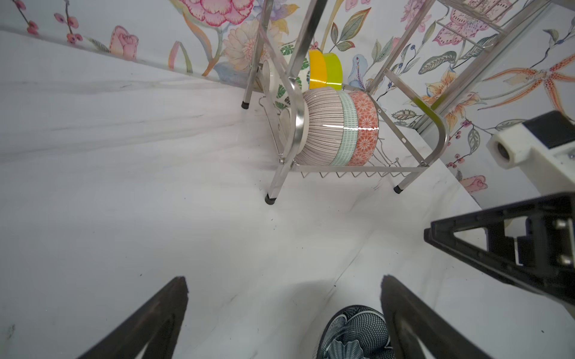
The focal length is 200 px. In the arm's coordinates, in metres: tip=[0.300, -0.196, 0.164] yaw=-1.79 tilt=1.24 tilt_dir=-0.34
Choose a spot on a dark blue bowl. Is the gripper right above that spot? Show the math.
Dark blue bowl: pixel (354, 332)
Spot straight below the gripper: (231, 338)
Gap right in the picture ≈ 0.125 m
Gap up in the picture ≈ 0.004 m
Picture right, in the arm's axes = (cos(yaw), sin(yaw)) = (cos(-1.79), sin(-1.79)) = (-0.217, -0.976)
Picture up, in the arm's axes = (-sin(yaw), cos(yaw)) = (0.976, -0.217)
Move = gap right × picture right + gap up × picture up = 0.125 × (-0.217, -0.976) + 0.004 × (0.976, -0.217) = (-0.023, -0.123) m
Goal = tip + move = (0.300, -0.196) + (-0.023, -0.123) = (0.277, -0.319) m
Length of the move = √((-0.023)² + (-0.123)²) = 0.125 m
Lined up (within 0.02 m)? 0.125 ≥ 0.02, so no
